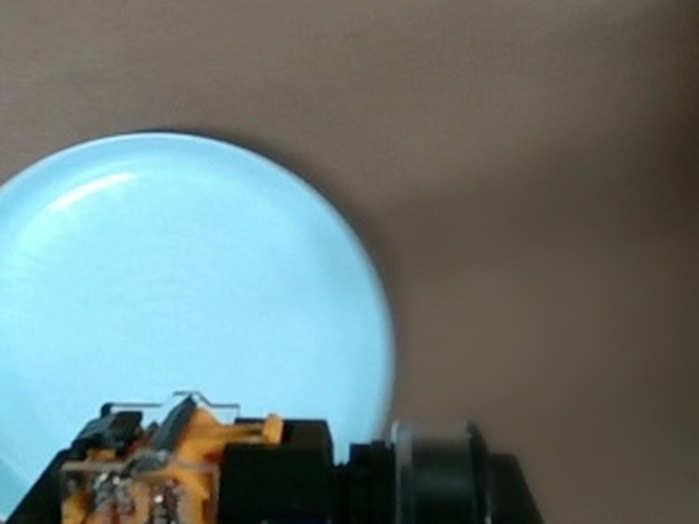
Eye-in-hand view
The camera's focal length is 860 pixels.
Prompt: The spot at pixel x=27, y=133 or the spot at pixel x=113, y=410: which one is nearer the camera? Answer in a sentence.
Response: Of the spot at pixel x=27, y=133 and the spot at pixel x=113, y=410, the shallower in depth is the spot at pixel x=113, y=410.

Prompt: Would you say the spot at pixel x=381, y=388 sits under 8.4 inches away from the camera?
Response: No

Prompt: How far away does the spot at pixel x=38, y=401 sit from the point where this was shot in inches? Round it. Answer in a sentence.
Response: The z-distance from the camera to the spot at pixel x=38, y=401 is 14 inches.

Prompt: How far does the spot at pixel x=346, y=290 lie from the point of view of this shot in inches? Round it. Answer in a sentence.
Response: The spot at pixel x=346, y=290 sits 14 inches from the camera.

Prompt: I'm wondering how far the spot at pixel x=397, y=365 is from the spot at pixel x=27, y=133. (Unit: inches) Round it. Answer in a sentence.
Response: The spot at pixel x=27, y=133 and the spot at pixel x=397, y=365 are 7 inches apart.

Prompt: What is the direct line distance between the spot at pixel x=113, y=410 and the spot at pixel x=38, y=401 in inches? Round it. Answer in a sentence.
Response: The direct distance between the spot at pixel x=113, y=410 and the spot at pixel x=38, y=401 works out to 8 inches.

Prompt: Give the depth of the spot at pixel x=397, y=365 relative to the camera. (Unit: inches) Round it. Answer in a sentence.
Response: Looking through the camera, the spot at pixel x=397, y=365 is about 15 inches away.

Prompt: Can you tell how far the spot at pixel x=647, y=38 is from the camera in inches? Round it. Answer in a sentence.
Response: The z-distance from the camera to the spot at pixel x=647, y=38 is 14 inches.

